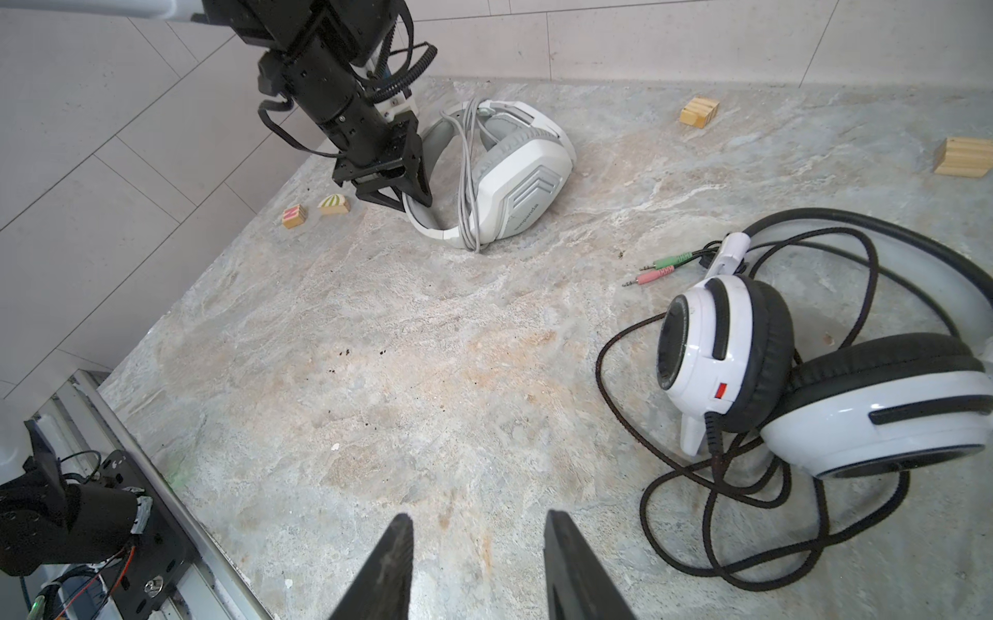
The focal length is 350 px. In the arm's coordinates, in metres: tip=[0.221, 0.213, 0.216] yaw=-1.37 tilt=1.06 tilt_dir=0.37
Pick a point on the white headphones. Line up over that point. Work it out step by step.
White headphones: at (512, 184)
Going straight down, the gripper lands at: (552, 556)
Gap right in the image ≈ 0.004 m
Gap up in the image ≈ 0.288 m
Image right, in the arm's axes = (cos(yaw), sin(yaw)) = (cos(-1.37), sin(-1.37)) = (0.199, -0.980)
Image up, in the arm's axes = (-sin(yaw), cos(yaw)) = (0.980, 0.199)
Move = gap right × image right + gap up × image up = 0.004 × (0.199, -0.980) + 0.288 × (0.980, 0.199) = (0.283, 0.053) m
Goal = tip + move = (0.221, 0.213) + (0.283, 0.053) = (0.504, 0.266) m
Length of the move = √(0.283² + 0.053²) = 0.288 m
Already lined up (within 0.02 m)? 0.288 ≥ 0.02, so no
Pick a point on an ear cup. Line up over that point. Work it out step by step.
Ear cup: at (767, 371)
Going straight down, the gripper lands at: (552, 556)
Gap right in the image ≈ 0.140 m
Gap up in the image ≈ 0.081 m
Image right, in the arm's axes = (cos(yaw), sin(yaw)) = (cos(-1.37), sin(-1.37)) = (0.199, -0.980)
Image up, in the arm's axes = (-sin(yaw), cos(yaw)) = (0.980, 0.199)
Move = gap right × image right + gap up × image up = 0.140 × (0.199, -0.980) + 0.081 × (0.980, 0.199) = (0.107, -0.121) m
Goal = tip + move = (0.221, 0.213) + (0.107, -0.121) = (0.328, 0.092) m
Length of the move = √(0.107² + (-0.121)²) = 0.162 m
Already lined up (within 0.02 m)? 0.162 ≥ 0.02, so no
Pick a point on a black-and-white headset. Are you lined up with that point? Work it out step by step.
Black-and-white headset: at (884, 405)
Going straight down, the gripper lands at: (552, 556)
Gap right in the image ≈ 0.178 m
Gap up in the image ≈ 0.056 m
Image right, in the arm's axes = (cos(yaw), sin(yaw)) = (cos(-1.37), sin(-1.37)) = (0.199, -0.980)
Image up, in the arm's axes = (-sin(yaw), cos(yaw)) = (0.980, 0.199)
Move = gap right × image right + gap up × image up = 0.178 × (0.199, -0.980) + 0.056 × (0.980, 0.199) = (0.090, -0.163) m
Goal = tip + move = (0.221, 0.213) + (0.090, -0.163) = (0.311, 0.050) m
Length of the move = √(0.090² + (-0.163)²) = 0.186 m
Lined up (within 0.02 m)? 0.186 ≥ 0.02, so no
